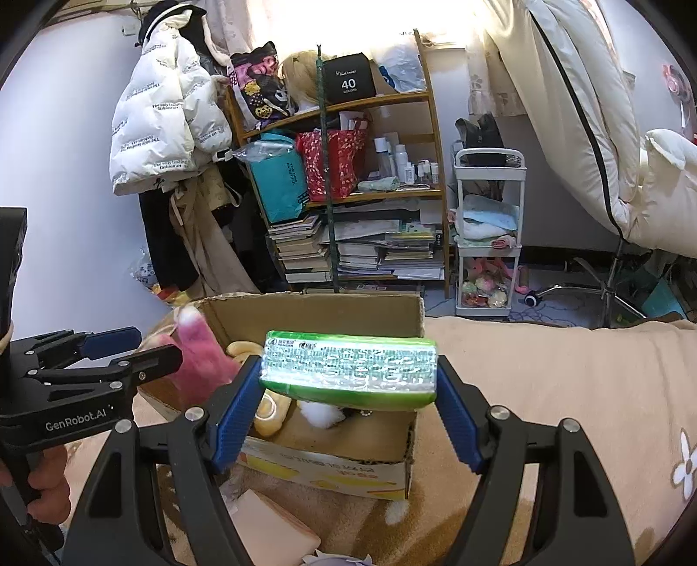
Input: In the actual world, the surface at (x=438, y=320) is how far from the surface at (x=209, y=430)? Measure in cm.
Output: 33.8
Input: How far is the surface at (x=241, y=181) beyond the surface at (x=438, y=320) as seen from the camera? Measure in cm.
Output: 70.1
Input: Please compute the straight-line distance between the surface at (x=310, y=116) and the surface at (x=205, y=142). Measure in cm.
Output: 37.0
